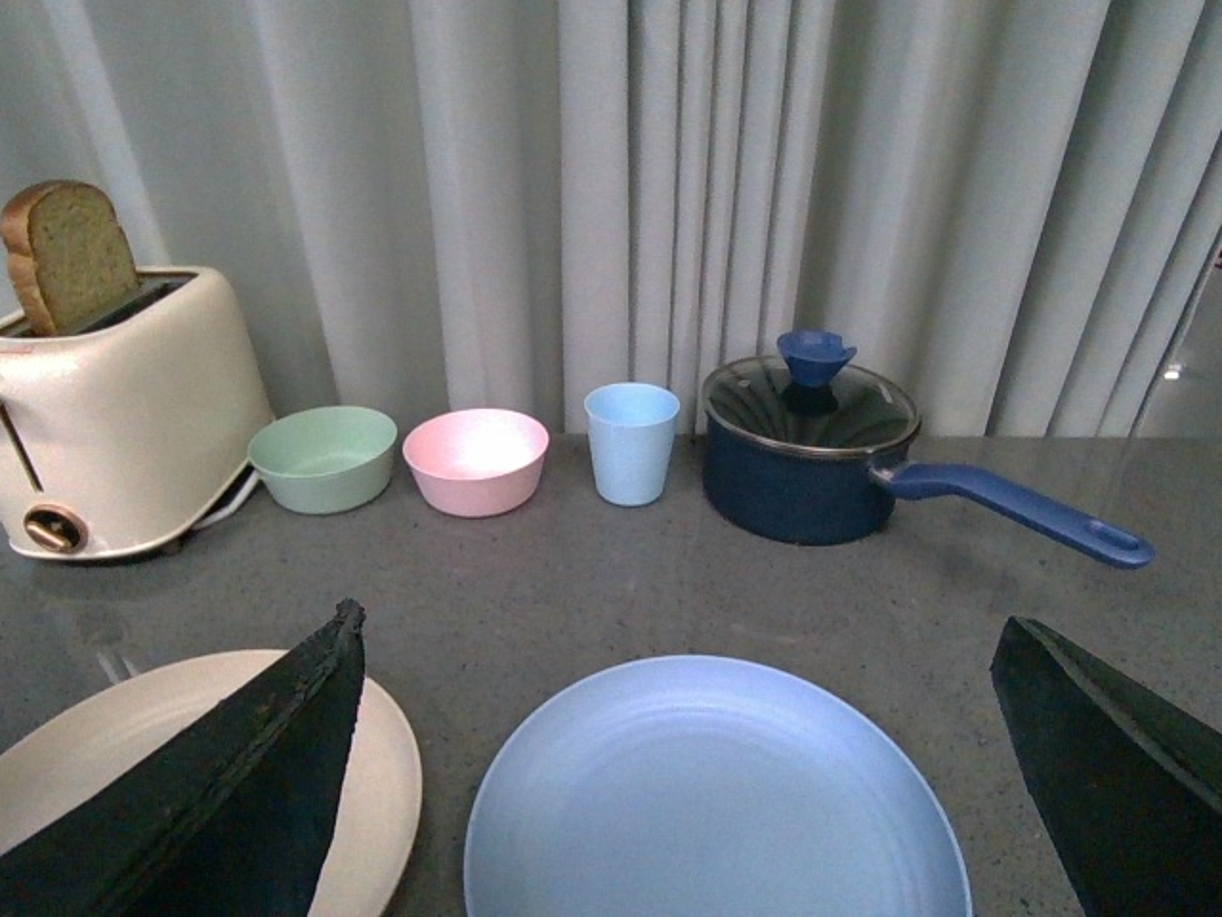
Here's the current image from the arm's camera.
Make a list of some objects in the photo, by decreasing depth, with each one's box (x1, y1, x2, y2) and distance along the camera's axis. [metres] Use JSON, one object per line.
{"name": "green bowl", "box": [248, 405, 397, 514], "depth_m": 0.658}
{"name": "pink bowl", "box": [403, 409, 550, 518], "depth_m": 0.655}
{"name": "light blue cup", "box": [584, 382, 680, 506], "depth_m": 0.643}
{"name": "bread slice", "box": [0, 180, 139, 336], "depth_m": 0.531}
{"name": "dark blue saucepan", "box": [703, 332, 1153, 569], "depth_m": 0.530}
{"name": "cream toaster", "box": [0, 267, 273, 560], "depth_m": 0.495}
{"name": "light blue plate", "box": [464, 655, 972, 917], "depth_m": 0.389}
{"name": "beige plate", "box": [0, 650, 422, 917], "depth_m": 0.377}

